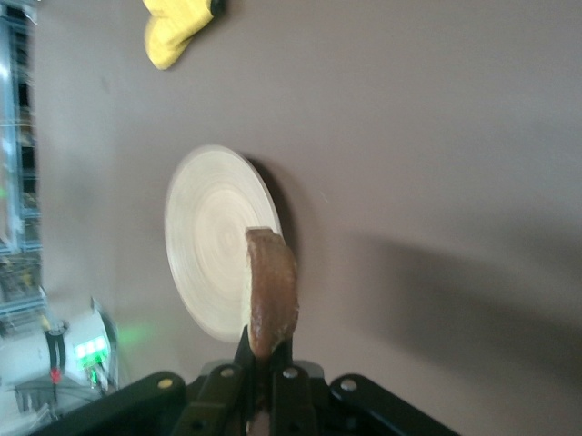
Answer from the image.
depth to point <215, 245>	606 millimetres.
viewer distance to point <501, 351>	335 millimetres.
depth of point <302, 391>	106 millimetres.
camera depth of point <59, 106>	1133 millimetres.
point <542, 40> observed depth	294 millimetres.
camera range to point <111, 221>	932 millimetres.
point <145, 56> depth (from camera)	734 millimetres.
